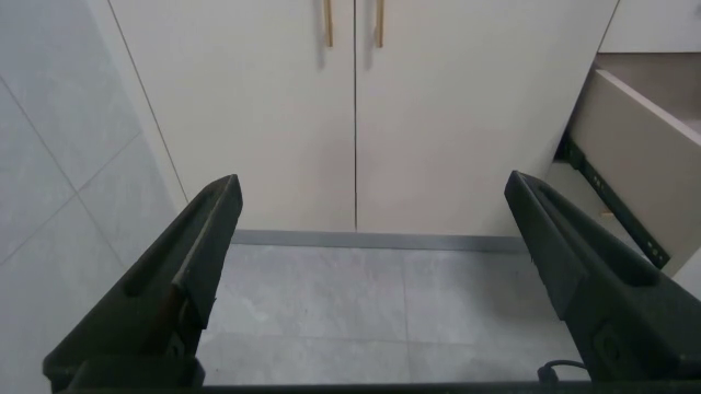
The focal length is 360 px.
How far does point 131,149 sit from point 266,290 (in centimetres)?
44.6

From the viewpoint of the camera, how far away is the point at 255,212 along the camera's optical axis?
0.86 meters

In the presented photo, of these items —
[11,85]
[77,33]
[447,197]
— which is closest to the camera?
[11,85]

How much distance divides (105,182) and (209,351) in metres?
0.41

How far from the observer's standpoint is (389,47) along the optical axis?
59.8 centimetres

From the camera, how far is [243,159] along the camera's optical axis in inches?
29.77

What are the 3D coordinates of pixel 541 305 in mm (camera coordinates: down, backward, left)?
(253, -849, -464)

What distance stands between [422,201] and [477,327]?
0.32 m

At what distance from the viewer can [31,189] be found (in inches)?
18.05

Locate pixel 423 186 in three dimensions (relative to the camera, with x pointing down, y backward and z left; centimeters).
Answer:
(-3.3, -79.8, -16.5)

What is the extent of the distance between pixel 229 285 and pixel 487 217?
66.8cm

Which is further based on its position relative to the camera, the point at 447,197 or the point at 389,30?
the point at 447,197

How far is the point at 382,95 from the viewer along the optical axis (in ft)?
2.15

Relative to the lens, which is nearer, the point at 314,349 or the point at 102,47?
the point at 102,47

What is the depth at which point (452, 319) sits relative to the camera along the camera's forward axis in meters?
0.83

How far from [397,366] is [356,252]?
339 millimetres

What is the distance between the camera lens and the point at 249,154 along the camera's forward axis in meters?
0.75

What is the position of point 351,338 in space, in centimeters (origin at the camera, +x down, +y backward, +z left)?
(30.9, -79.4, -0.3)

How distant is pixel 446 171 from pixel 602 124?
289mm

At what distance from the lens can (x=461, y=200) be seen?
822mm

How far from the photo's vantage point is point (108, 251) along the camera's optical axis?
60.9 centimetres

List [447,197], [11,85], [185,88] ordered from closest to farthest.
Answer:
[11,85], [185,88], [447,197]

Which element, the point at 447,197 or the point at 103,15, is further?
the point at 447,197
